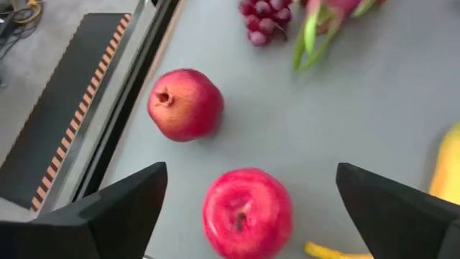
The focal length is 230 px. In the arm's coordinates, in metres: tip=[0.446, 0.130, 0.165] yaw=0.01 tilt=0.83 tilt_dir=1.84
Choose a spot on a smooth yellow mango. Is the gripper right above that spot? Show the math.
Smooth yellow mango: at (444, 188)
Going straight down, the gripper lands at: (272, 198)
Offset right in the picture ≈ 0.133 m
Offset up in the picture ≈ 0.010 m
Picture right, in the arm's axes = (cos(yaw), sin(yaw)) = (cos(0.01), sin(0.01)) = (1.000, 0.010)
Picture up, in the arm's axes = (-sin(yaw), cos(yaw)) = (-0.010, 1.000)
Move = offset right × picture right + offset up × picture up = 0.133 × (1.000, 0.010) + 0.010 × (-0.010, 1.000) = (0.133, 0.011) m
New position = tip + move = (0.446, 0.130) + (0.133, 0.011) = (0.579, 0.141) m
Distance to move = √(0.133² + 0.011²) = 0.133 m
Lined up (within 0.02 m)? 0.133 ≥ 0.02, so no
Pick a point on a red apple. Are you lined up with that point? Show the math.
Red apple: at (246, 211)
Going straight down, the gripper lands at: (272, 198)
Offset right in the picture ≈ -0.018 m
Offset up in the picture ≈ -0.010 m
Picture right, in the arm's axes = (cos(yaw), sin(yaw)) = (cos(0.01), sin(0.01)) = (1.000, 0.010)
Picture up, in the arm's axes = (-sin(yaw), cos(yaw)) = (-0.010, 1.000)
Move = offset right × picture right + offset up × picture up = -0.018 × (1.000, 0.010) + (-0.010) × (-0.010, 1.000) = (-0.018, -0.010) m
New position = tip + move = (0.446, 0.130) + (-0.018, -0.010) = (0.428, 0.120) m
Distance to move = √((-0.018)² + (-0.010)²) = 0.021 m
Lined up (within 0.02 m)? 0.021 ≥ 0.02, so no
